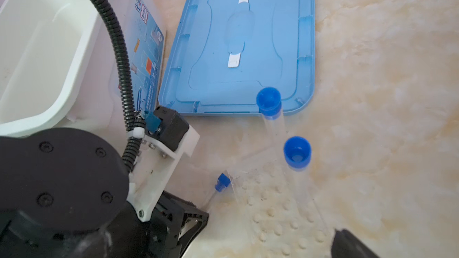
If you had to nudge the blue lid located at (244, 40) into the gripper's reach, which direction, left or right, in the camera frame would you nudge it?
left

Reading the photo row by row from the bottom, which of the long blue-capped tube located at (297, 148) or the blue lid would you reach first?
the long blue-capped tube

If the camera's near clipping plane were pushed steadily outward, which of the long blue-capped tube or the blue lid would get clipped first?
the long blue-capped tube

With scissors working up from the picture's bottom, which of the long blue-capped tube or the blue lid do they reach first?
the long blue-capped tube

